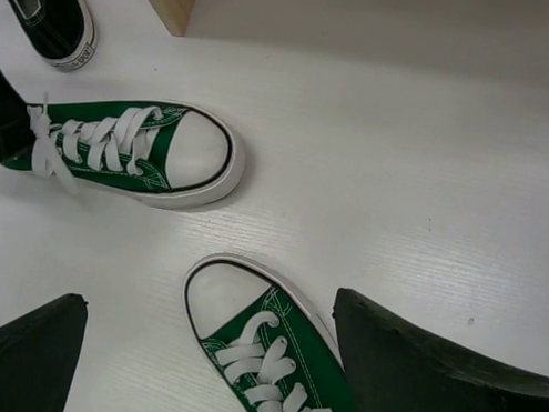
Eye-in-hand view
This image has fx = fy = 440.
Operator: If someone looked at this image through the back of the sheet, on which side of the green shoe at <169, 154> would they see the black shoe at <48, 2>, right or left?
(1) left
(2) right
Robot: (2)
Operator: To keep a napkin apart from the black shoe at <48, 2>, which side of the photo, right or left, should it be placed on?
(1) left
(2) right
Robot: (2)
